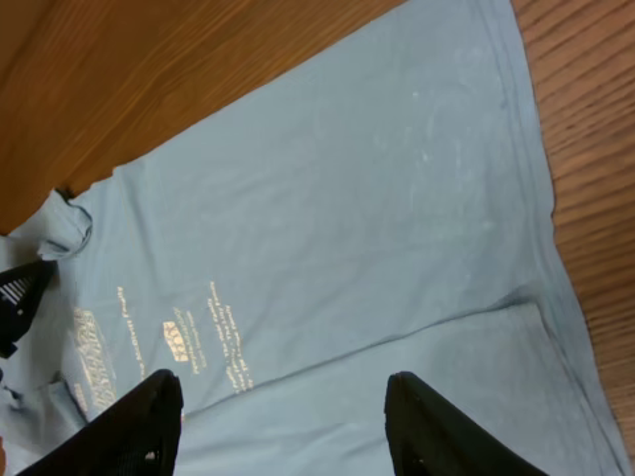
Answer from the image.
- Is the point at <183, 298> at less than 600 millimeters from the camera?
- yep
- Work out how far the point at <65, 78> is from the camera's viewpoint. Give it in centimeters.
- approximately 42.5 centimeters
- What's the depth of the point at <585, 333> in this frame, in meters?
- approximately 0.256 meters
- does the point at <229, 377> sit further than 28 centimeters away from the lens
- yep
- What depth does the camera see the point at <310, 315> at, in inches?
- approximately 13.0 inches
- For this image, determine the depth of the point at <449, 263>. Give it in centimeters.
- approximately 28.3 centimeters
